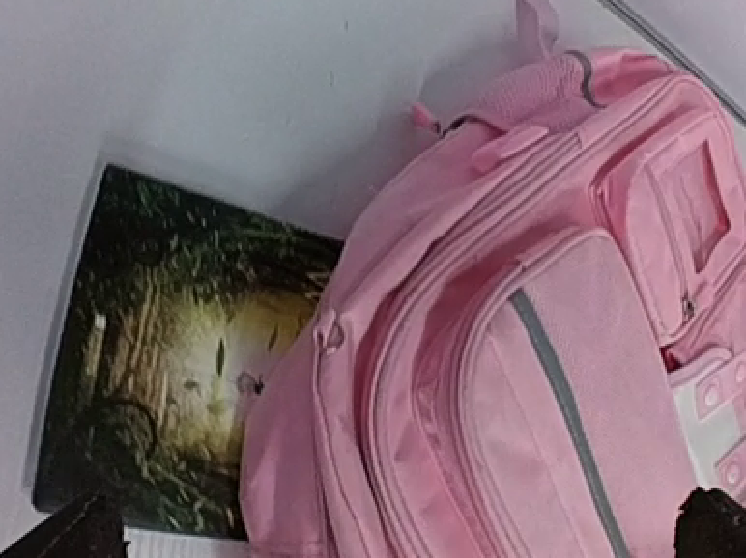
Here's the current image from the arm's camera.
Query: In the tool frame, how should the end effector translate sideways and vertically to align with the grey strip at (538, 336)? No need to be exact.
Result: The sideways and vertical offset from the gripper's axis to the grey strip at (538, 336) is 54 mm to the right and 82 mm down.
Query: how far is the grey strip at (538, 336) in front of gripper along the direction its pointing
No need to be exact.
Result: 157 mm or so.
